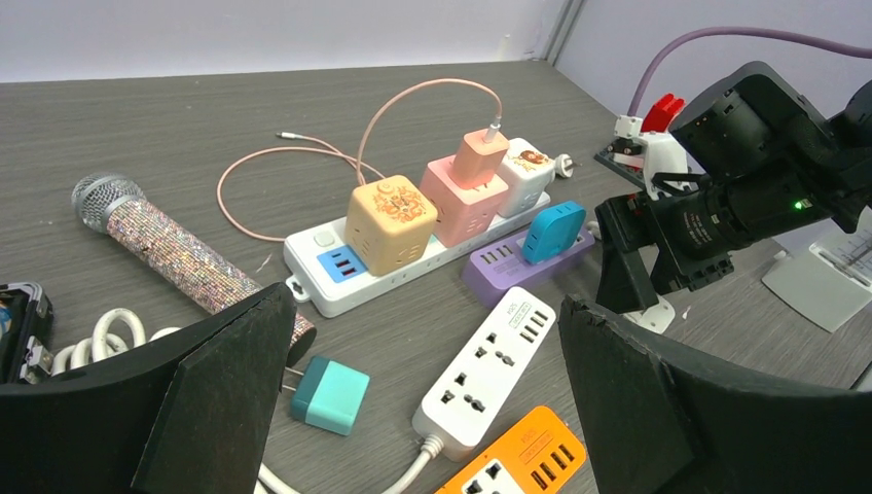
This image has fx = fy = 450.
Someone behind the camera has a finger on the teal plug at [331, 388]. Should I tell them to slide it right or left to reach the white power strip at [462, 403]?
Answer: right
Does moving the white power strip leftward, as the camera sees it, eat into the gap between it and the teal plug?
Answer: yes
